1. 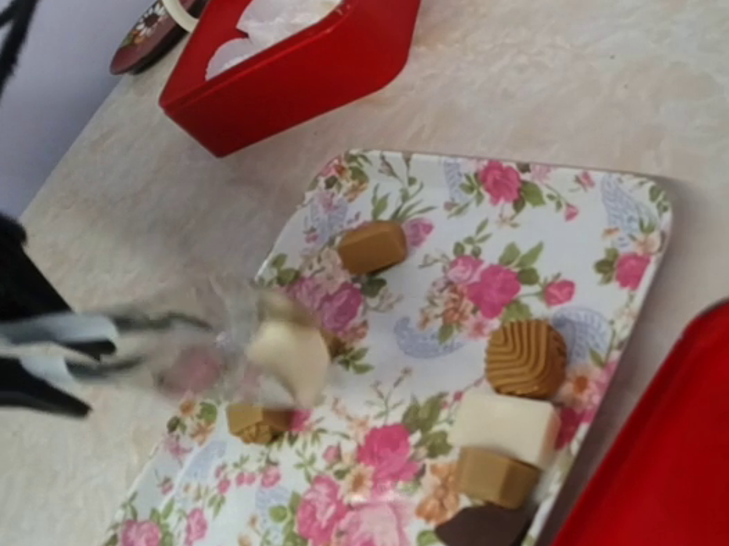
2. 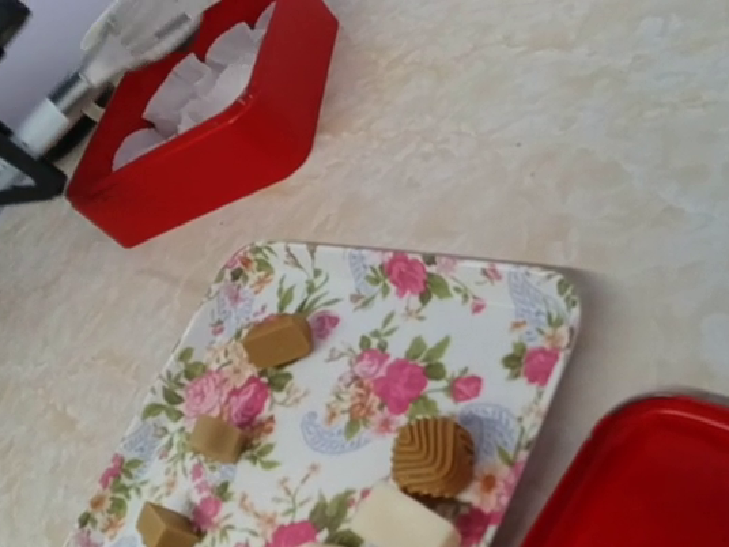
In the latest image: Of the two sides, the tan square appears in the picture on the left.
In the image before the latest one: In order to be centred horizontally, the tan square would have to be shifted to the left.
